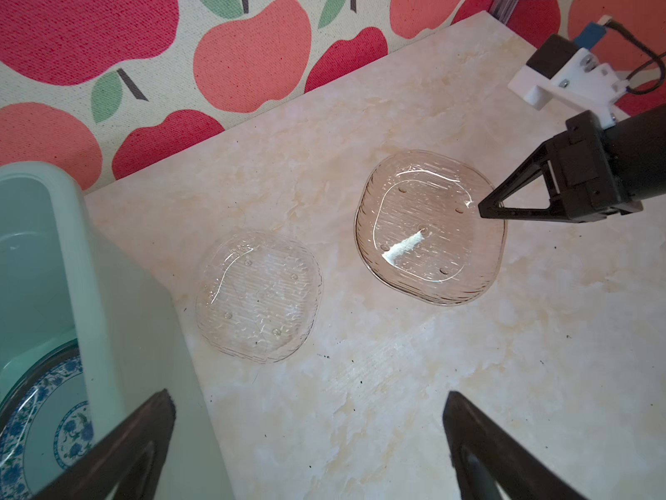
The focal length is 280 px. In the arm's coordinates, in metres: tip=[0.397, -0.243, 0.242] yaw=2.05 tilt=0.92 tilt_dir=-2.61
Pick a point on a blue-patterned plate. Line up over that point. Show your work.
Blue-patterned plate: pixel (39, 436)
Where the gripper would land: (318, 394)
Gap right in the image ≈ -0.262 m
Gap up in the image ≈ -0.032 m
Image right, in the arm's axes = (cos(yaw), sin(yaw)) = (cos(2.05), sin(2.05)) = (-0.461, 0.887)
Image up, in the arm's axes = (-sin(yaw), cos(yaw)) = (-0.887, -0.461)
Move = gap right × image right + gap up × image up = -0.262 × (-0.461, 0.887) + (-0.032) × (-0.887, -0.461) = (0.149, -0.218) m
Target = tip + move = (0.397, -0.243) + (0.149, -0.218) = (0.546, -0.461) m
Distance to move = √(0.149² + (-0.218)²) = 0.264 m
Lined up before moving (within 0.02 m)? 0.264 ≥ 0.02, so no
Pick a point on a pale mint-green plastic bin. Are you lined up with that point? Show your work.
Pale mint-green plastic bin: pixel (23, 282)
Where the gripper would land: (318, 394)
Gap right in the image ≈ -0.263 m
Gap up in the image ≈ 0.087 m
Image right, in the arm's axes = (cos(yaw), sin(yaw)) = (cos(2.05), sin(2.05)) = (-0.461, 0.887)
Image up, in the arm's axes = (-sin(yaw), cos(yaw)) = (-0.887, -0.461)
Move = gap right × image right + gap up × image up = -0.263 × (-0.461, 0.887) + 0.087 × (-0.887, -0.461) = (0.044, -0.273) m
Target = tip + move = (0.397, -0.243) + (0.044, -0.273) = (0.441, -0.516) m
Distance to move = √(0.044² + (-0.273)²) = 0.277 m
Lined up (within 0.02 m)? 0.277 ≥ 0.02, so no
